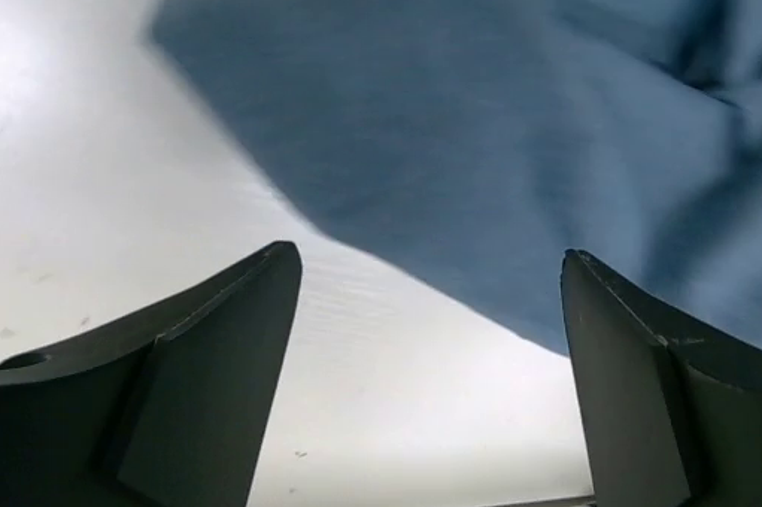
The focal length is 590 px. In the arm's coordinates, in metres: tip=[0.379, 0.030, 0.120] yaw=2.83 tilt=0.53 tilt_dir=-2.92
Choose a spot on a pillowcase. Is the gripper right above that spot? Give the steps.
Pillowcase: at (570, 82)
Where the gripper would land: (316, 95)
Gap right in the picture ≈ 0.107 m
Gap up in the picture ≈ -0.010 m (measured in the arm's xy plane; from this camera angle, the point appears above the landing spot)
Picture right, in the arm's axes = (cos(yaw), sin(yaw)) = (cos(2.83), sin(2.83)) = (-0.952, 0.307)
Picture up, in the arm's axes = (-sin(yaw), cos(yaw)) = (-0.307, -0.952)
Move = gap right × picture right + gap up × picture up = 0.107 × (-0.952, 0.307) + (-0.010) × (-0.307, -0.952) = (-0.099, 0.042) m
Goal = tip + move = (0.379, 0.030) + (-0.099, 0.042) = (0.280, 0.072) m
Distance to move = √((-0.099)² + 0.042²) = 0.108 m
Lined up (within 0.02 m)? 0.108 ≥ 0.02, so no
